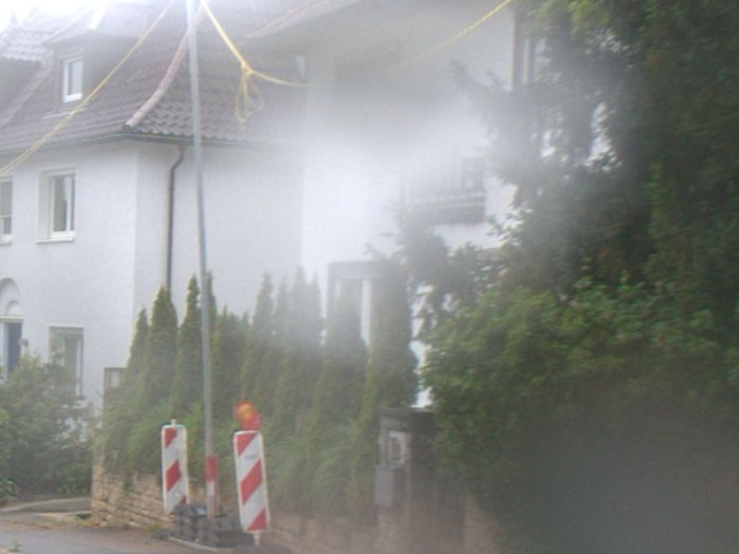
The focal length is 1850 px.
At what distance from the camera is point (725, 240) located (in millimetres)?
15286

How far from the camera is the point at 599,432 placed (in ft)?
47.7

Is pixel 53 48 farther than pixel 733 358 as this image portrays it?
Yes

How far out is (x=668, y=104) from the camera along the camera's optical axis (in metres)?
14.3

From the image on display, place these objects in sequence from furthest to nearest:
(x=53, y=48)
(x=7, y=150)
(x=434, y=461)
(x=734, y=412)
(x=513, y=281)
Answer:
1. (x=53, y=48)
2. (x=7, y=150)
3. (x=513, y=281)
4. (x=434, y=461)
5. (x=734, y=412)

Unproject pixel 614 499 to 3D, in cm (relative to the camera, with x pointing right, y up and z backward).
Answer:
(191, -166, -1460)

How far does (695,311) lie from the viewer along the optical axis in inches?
560

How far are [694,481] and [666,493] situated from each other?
25 centimetres

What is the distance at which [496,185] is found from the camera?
19.9 m

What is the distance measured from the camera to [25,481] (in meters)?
31.0

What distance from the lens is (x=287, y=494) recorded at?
19.1 m

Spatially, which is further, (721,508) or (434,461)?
(434,461)

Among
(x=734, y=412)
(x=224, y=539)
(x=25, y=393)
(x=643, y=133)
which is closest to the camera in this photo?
(x=734, y=412)

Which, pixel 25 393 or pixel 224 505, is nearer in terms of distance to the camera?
pixel 224 505

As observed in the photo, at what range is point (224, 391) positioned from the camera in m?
21.8

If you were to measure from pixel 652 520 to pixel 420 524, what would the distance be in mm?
2866

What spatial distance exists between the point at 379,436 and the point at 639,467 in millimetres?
3716

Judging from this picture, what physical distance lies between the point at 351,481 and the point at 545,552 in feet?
11.8

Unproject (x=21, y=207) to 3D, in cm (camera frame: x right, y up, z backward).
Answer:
(-696, 135, -3678)

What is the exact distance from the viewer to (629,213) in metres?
15.4

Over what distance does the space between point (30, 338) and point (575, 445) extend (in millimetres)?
23213

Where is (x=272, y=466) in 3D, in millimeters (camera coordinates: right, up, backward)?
(-1038, -1934, -19754)

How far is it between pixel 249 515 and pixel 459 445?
171 inches
